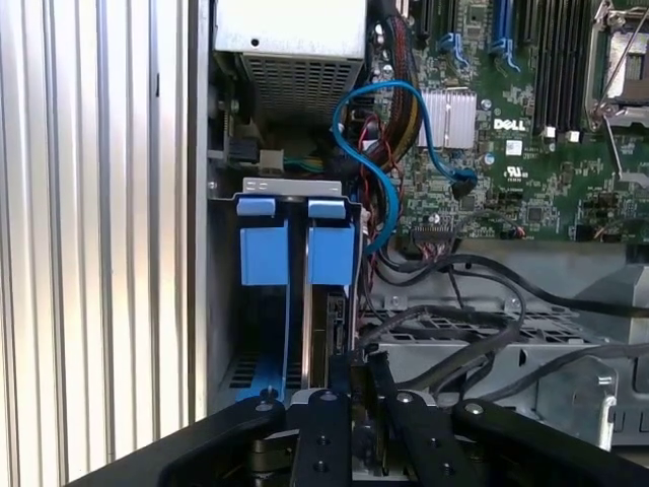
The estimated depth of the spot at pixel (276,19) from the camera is 163 mm.
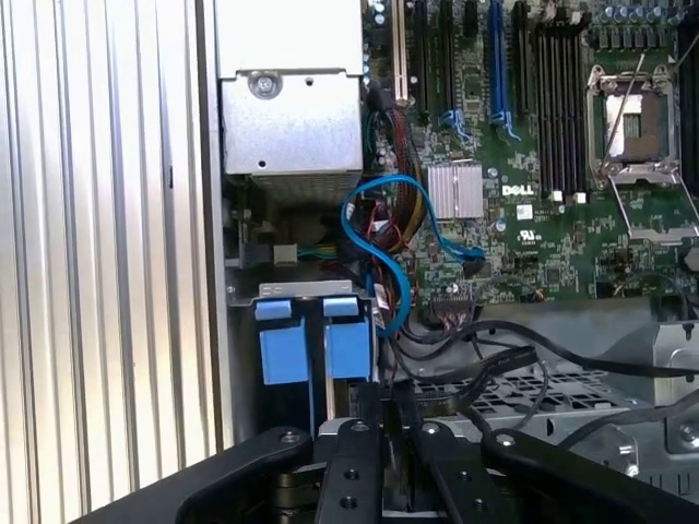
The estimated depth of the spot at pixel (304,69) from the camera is 194 mm.
